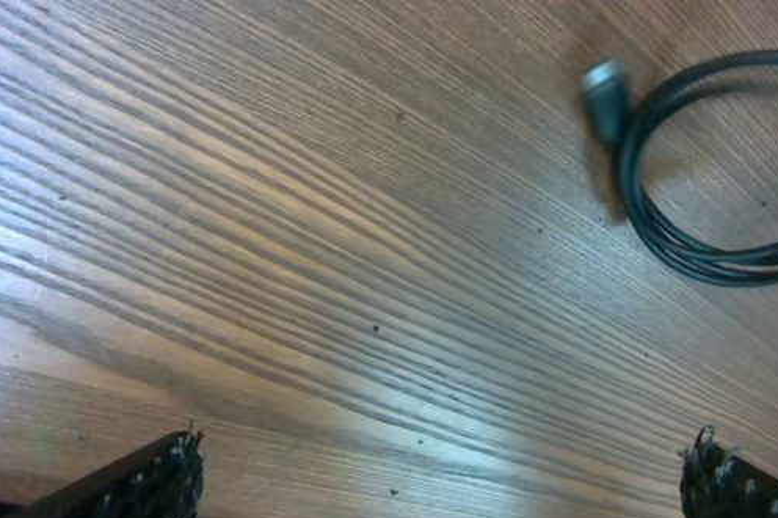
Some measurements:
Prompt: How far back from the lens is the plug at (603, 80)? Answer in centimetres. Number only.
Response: 24.3

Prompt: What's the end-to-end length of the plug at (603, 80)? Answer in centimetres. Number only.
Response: 4.4

